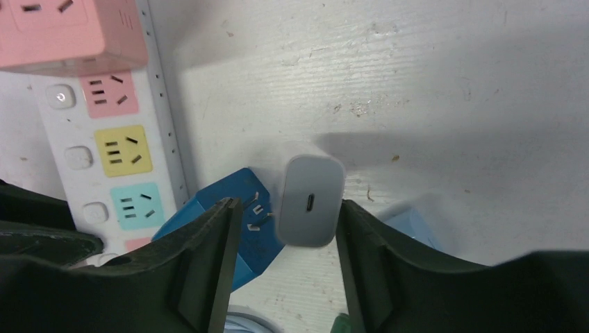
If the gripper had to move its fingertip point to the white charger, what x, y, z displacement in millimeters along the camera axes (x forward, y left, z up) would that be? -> -20, -7, 15
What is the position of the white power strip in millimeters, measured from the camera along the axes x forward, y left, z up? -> 219, 123, -28
